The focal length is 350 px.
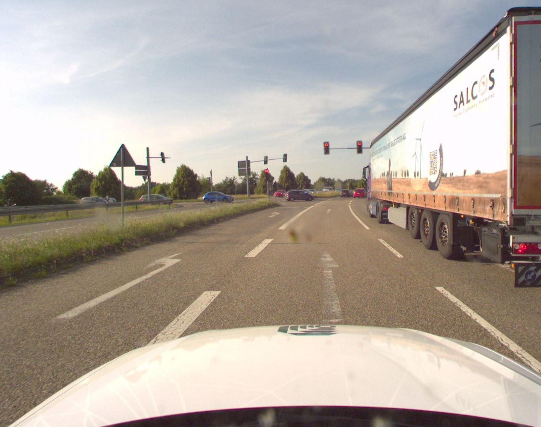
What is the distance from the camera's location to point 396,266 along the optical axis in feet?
22.4

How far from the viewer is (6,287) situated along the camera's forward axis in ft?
20.6

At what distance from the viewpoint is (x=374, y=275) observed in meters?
6.30

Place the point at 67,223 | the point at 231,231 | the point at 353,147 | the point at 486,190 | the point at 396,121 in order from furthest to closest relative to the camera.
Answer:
the point at 353,147
the point at 67,223
the point at 231,231
the point at 396,121
the point at 486,190

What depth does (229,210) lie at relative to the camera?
21.1 m

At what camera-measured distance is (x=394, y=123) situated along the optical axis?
11971 millimetres

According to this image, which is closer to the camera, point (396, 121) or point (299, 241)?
point (299, 241)

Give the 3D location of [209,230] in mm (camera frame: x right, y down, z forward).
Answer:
(-2358, 637, 14526)

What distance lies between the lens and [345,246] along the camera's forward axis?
31.3 ft

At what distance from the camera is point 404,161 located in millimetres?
10700

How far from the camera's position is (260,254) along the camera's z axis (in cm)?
870

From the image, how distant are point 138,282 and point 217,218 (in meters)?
12.4

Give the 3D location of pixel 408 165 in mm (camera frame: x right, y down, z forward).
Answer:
(4110, -1399, 10091)

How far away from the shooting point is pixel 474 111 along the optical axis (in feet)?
18.8

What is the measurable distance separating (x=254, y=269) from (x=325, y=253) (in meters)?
2.24

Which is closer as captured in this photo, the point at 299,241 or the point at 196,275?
the point at 196,275

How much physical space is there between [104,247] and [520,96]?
9.32 metres

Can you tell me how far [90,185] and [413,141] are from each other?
73.8 metres

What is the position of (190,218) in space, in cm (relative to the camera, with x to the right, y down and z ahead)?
(-330, 18, 1534)

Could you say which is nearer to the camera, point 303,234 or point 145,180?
point 303,234

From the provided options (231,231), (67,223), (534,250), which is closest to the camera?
(534,250)

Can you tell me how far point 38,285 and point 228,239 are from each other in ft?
19.1

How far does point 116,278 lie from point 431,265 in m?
5.94
